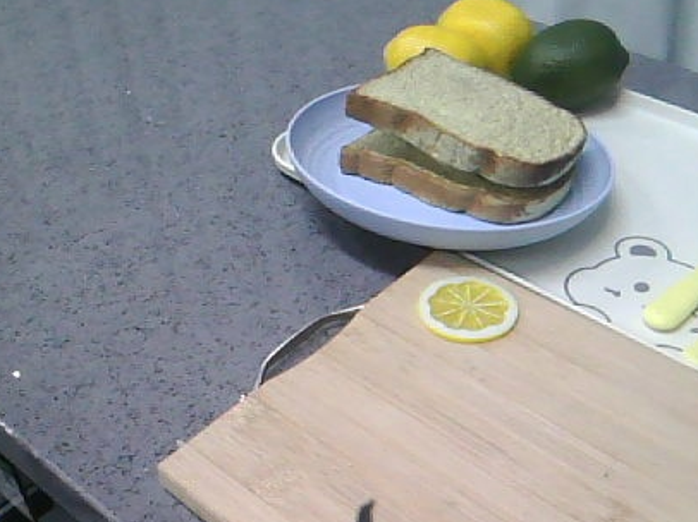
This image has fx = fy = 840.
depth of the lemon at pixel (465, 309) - 49 centimeters
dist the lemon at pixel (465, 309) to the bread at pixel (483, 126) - 14 centimeters
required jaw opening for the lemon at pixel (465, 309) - 6 centimeters
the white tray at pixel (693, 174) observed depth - 62 centimeters
